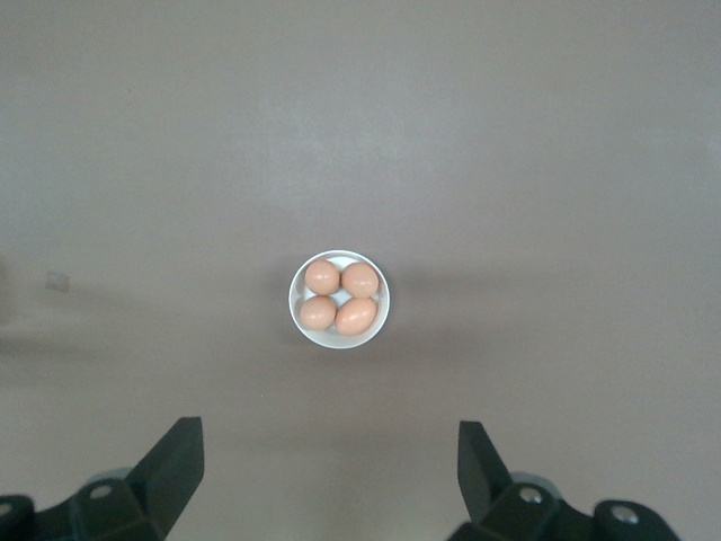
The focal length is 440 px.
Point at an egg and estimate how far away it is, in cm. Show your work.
Pixel: (356, 315)
Endpoints: (336, 318), (375, 315)
Size in the image = √((375 − 336)² + (318 − 315)²) = 39 px
Actual size ≈ 4.6 cm
Depth = focal length × actual size ÷ size in the image = 440 × 4.6 ÷ 39 = 51.9 cm
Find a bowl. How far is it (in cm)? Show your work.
Pixel: (331, 338)
Endpoints: (288, 299), (389, 299)
Size in the image = 389 − 288 = 101 px
Actual size ≈ 12.0 cm
Depth = focal length × actual size ÷ size in the image = 440 × 12.0 ÷ 101 = 52.3 cm
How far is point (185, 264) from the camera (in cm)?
55.6
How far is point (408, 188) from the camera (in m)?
0.539
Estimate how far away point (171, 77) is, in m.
0.519
